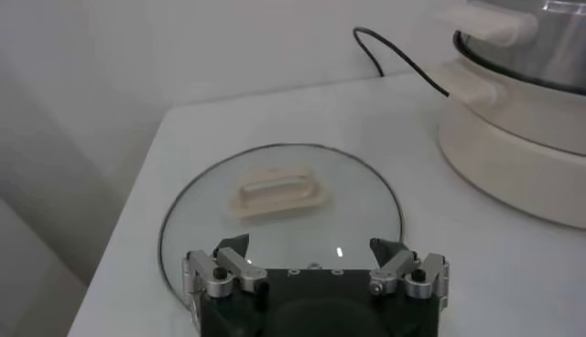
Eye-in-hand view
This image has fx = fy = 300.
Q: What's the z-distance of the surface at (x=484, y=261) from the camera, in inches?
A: 11.5 inches
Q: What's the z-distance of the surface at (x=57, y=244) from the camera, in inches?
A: 31.1 inches
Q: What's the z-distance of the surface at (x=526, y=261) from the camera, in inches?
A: 11.4 inches
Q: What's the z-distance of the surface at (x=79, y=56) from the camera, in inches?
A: 20.9 inches
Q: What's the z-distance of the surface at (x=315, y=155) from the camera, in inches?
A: 17.1 inches
